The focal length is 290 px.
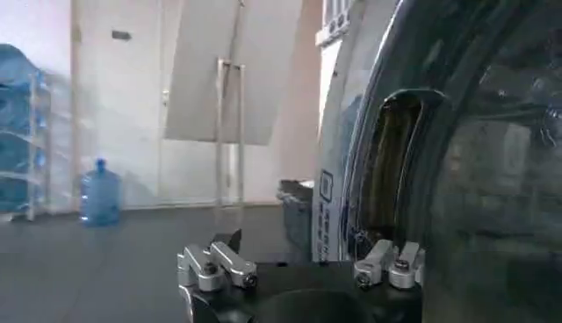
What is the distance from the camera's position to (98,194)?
2241 millimetres
